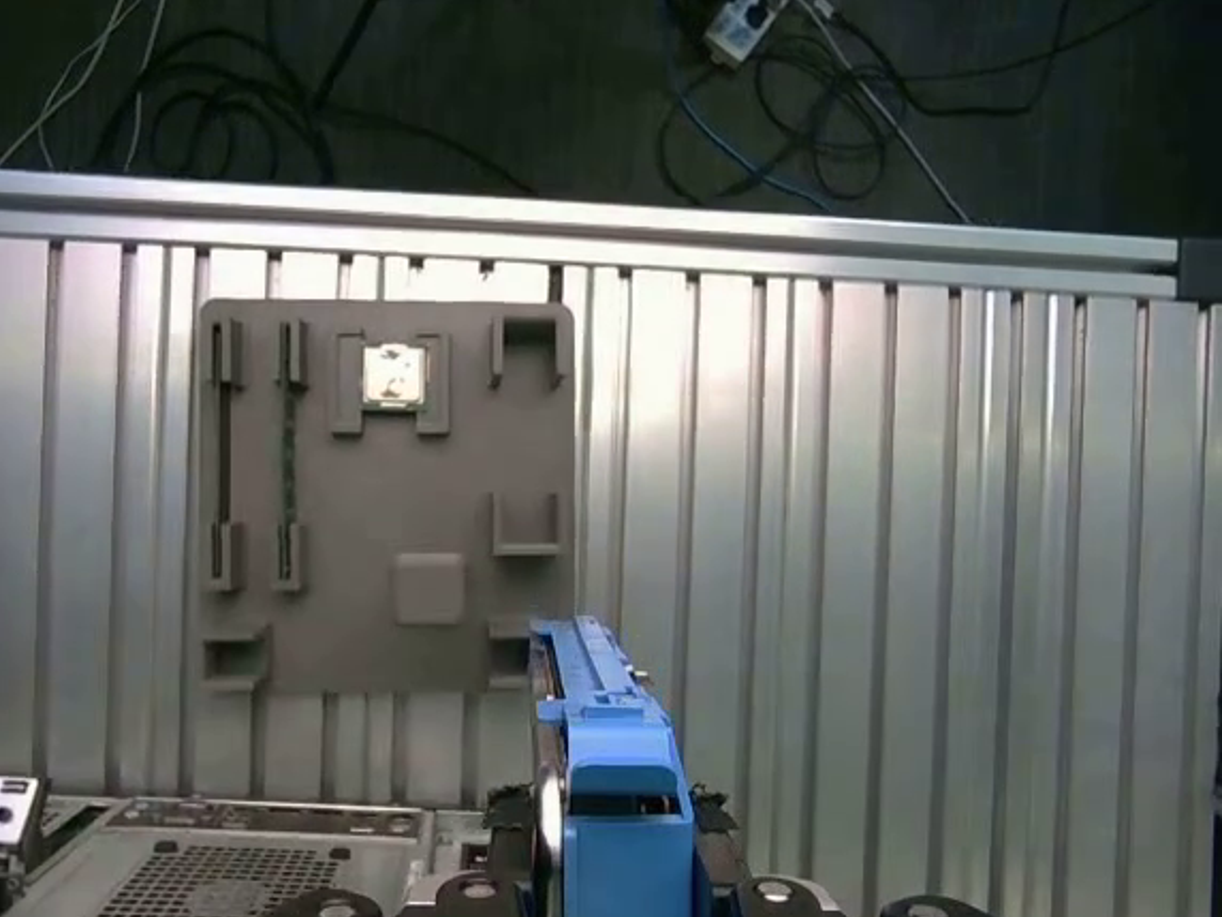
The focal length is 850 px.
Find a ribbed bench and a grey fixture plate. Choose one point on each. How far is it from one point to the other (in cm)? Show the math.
Ribbed bench: pixel (881, 548), depth ≈ 49.7 cm
Grey fixture plate: pixel (434, 612), depth ≈ 47.0 cm
Offset across the image ≈ 26.2 cm
Depth offset = 49.7 - 47.0 = 2.7 cm
Total distance = √(offset across the image² + depth offset²) = √(26.2² + 2.7²) = 26.3 cm
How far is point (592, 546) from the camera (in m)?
0.485
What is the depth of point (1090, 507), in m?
0.506
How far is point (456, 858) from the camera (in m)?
0.436
